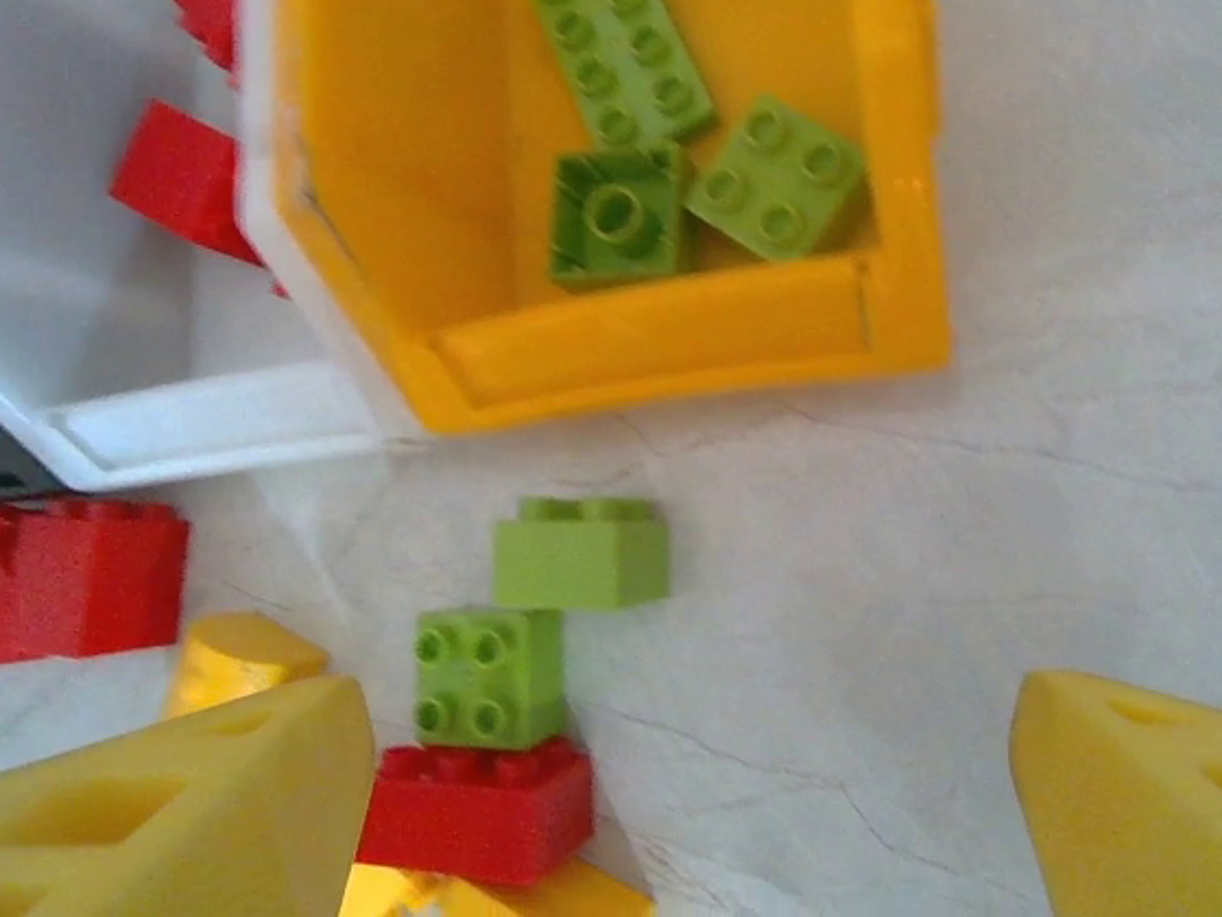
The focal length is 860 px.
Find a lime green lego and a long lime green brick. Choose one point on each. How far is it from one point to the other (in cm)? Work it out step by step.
Lime green lego: pixel (625, 60), depth ≈ 21.9 cm
Long lime green brick: pixel (594, 555), depth ≈ 18.6 cm
Difference across the image ≈ 12.0 cm
Depth difference = 21.9 - 18.6 = 3.3 cm
Total distance = √(difference across the image² + depth difference²) = √(12.0² + 3.3²) = 12.4 cm
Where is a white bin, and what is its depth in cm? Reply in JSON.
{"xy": [149, 361], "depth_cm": 25.9}
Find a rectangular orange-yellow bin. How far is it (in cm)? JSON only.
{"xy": [426, 118], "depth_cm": 20.1}
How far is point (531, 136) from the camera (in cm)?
23.7
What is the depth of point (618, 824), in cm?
20.8
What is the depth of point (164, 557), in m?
0.259
